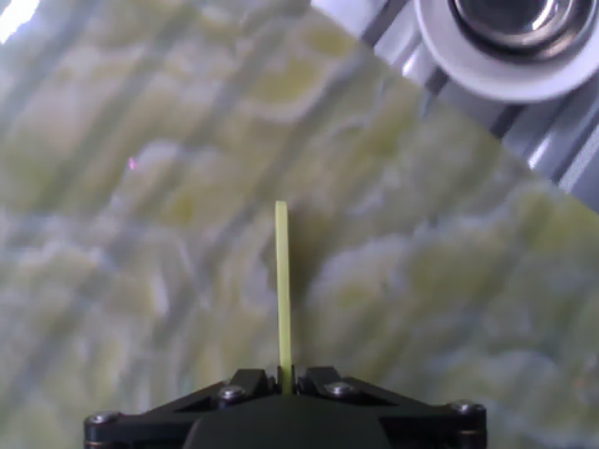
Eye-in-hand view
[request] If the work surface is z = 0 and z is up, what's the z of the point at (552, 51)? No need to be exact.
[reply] About 0.02 m
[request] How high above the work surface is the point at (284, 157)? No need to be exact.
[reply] About 0.00 m
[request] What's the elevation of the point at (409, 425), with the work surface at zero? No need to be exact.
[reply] About 0.16 m
